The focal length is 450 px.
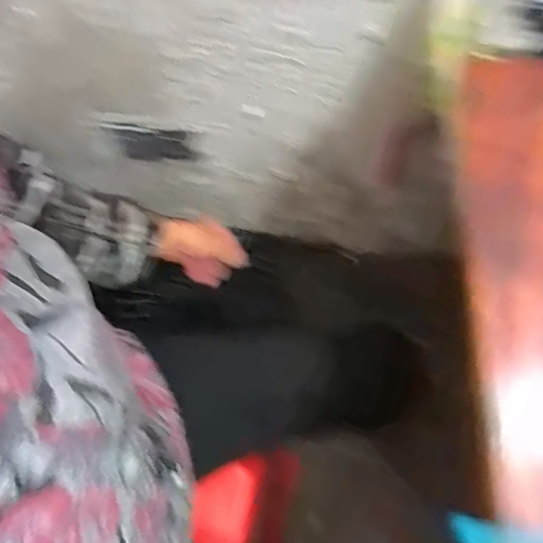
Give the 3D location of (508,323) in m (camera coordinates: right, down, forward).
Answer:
(0.170, 0.037, 0.324)

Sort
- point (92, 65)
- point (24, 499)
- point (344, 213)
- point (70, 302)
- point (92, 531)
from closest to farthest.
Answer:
1. point (24, 499)
2. point (92, 531)
3. point (70, 302)
4. point (92, 65)
5. point (344, 213)

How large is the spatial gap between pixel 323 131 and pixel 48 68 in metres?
0.496

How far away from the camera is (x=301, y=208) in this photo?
1170 mm

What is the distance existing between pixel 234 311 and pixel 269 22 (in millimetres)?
453

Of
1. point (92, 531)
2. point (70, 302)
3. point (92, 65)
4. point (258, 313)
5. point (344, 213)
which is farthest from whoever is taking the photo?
point (344, 213)

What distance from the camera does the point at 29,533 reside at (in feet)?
0.607

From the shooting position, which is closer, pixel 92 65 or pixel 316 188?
pixel 92 65

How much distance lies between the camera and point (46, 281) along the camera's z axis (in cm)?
25.0

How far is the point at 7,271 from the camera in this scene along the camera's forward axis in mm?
234

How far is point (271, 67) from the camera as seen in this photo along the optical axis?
76.5 cm

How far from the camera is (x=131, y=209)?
0.518m

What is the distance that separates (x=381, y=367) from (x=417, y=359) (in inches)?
2.10

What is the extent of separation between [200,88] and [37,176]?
49.7 centimetres

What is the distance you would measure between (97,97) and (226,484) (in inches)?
28.81

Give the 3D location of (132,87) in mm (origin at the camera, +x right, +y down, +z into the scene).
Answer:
(-259, -343, 843)

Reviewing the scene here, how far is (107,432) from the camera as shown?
237 millimetres

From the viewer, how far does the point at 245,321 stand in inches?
28.04

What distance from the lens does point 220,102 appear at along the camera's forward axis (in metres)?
0.837

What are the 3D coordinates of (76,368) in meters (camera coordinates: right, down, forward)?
(-0.105, 0.052, 0.242)

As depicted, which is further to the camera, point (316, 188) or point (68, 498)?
point (316, 188)

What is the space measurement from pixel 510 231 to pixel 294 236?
895mm

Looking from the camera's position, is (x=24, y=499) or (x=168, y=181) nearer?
(x=24, y=499)
